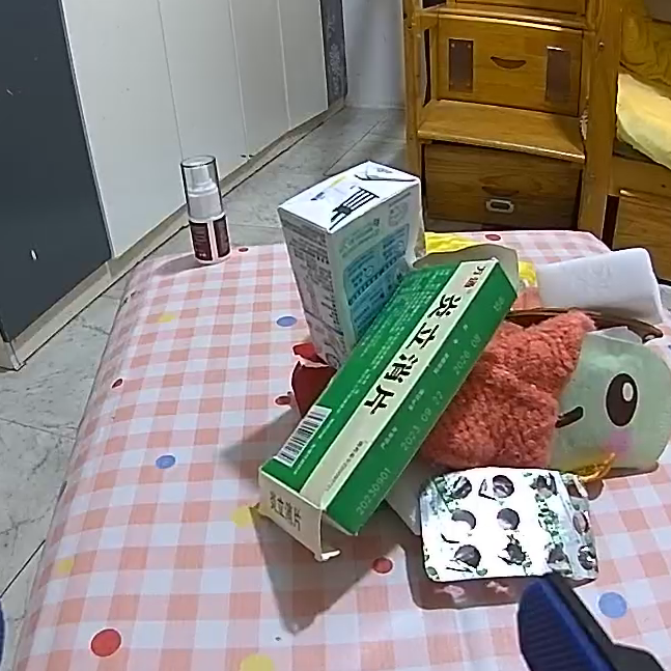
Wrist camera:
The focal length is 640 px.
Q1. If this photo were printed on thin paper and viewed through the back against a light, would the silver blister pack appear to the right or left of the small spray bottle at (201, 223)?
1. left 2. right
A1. 1

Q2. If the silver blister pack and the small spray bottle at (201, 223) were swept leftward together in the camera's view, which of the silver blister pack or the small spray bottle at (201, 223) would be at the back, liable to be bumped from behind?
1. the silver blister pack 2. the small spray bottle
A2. 1

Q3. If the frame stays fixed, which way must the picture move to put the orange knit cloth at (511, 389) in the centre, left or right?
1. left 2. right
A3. 1

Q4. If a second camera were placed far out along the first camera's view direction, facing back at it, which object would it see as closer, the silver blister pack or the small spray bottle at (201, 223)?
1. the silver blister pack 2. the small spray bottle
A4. 2

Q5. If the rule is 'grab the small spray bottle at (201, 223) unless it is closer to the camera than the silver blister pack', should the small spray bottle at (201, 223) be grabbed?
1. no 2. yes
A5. 2

